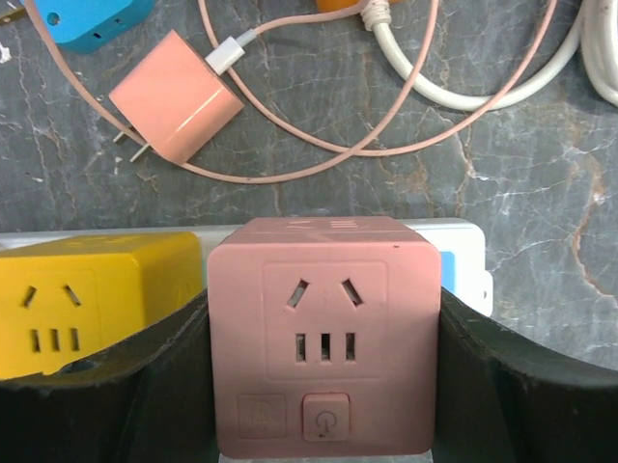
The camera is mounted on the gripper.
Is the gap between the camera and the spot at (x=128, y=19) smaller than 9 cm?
no

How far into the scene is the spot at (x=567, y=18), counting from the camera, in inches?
Its depth is about 7.6 in.

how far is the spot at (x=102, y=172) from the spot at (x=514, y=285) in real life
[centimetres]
Roughly 22.0 cm in a straight line.

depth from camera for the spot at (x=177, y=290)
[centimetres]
The spot at (x=177, y=290) sits about 16.0 cm away.

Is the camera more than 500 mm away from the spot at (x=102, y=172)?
no

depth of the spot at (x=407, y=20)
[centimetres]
Estimated at 19.9 cm.

